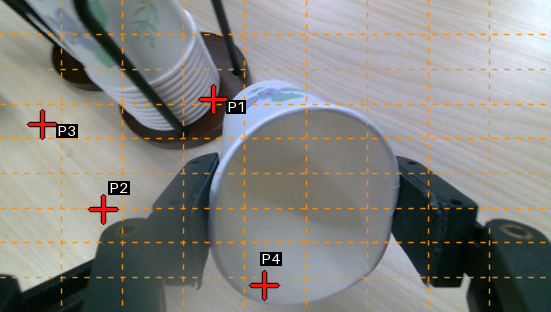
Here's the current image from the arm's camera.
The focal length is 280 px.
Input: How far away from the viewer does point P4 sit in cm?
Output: 8.7 centimeters
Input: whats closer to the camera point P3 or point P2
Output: Point P2
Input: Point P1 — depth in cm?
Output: 21.1 centimeters
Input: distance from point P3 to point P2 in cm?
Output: 10.7 centimeters
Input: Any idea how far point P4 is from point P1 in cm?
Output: 15.5 centimeters
